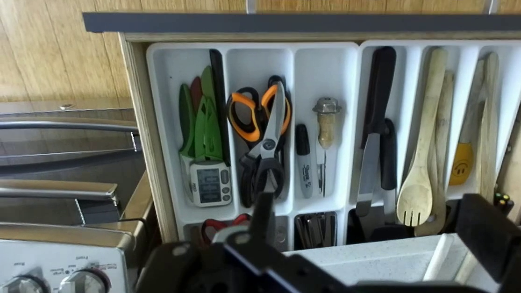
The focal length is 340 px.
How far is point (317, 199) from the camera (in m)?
0.615
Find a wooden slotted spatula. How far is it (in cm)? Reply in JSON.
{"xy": [414, 203], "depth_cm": 60.0}
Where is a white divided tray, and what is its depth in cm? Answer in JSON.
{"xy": [323, 68], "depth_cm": 51.1}
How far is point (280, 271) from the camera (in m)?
0.091
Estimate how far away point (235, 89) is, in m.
0.487
